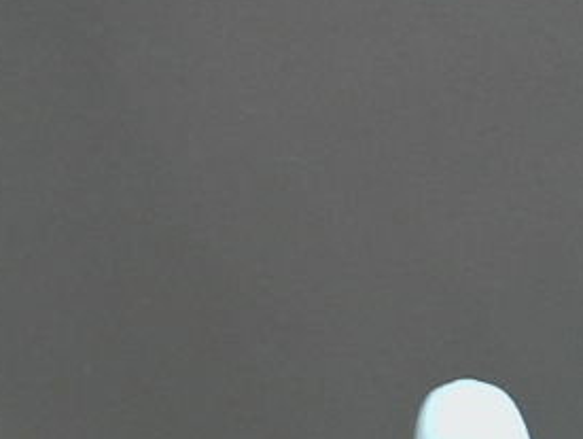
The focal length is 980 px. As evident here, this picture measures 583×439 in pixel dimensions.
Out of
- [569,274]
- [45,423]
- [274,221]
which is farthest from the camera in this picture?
[45,423]

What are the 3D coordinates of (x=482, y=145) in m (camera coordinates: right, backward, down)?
(0.046, -0.231, -0.018)

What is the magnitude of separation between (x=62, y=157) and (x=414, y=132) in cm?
9.4

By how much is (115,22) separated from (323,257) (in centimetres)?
8.3

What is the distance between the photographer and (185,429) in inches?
10.05

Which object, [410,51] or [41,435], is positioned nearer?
[410,51]

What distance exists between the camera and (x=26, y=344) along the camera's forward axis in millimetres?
269

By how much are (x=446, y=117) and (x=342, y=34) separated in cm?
3.3

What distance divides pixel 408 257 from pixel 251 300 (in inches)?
1.64

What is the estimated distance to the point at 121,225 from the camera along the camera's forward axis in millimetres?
260

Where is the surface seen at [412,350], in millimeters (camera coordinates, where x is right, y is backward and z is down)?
(29, -237, 32)

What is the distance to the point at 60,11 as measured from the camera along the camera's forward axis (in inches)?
10.44

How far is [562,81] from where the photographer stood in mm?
225

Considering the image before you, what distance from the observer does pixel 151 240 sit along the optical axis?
0.845ft

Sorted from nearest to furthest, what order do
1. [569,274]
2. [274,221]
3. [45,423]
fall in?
1. [569,274]
2. [274,221]
3. [45,423]

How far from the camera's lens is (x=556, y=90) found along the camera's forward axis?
22.6cm

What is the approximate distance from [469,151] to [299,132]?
0.043m

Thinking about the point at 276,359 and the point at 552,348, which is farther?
the point at 276,359

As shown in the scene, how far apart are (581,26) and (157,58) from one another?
0.107m

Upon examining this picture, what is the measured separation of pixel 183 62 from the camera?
0.255 metres

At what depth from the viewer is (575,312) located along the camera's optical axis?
225mm

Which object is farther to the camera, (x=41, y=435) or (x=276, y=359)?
(x=41, y=435)

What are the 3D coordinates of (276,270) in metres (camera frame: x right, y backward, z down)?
(-0.004, -0.247, 0.013)
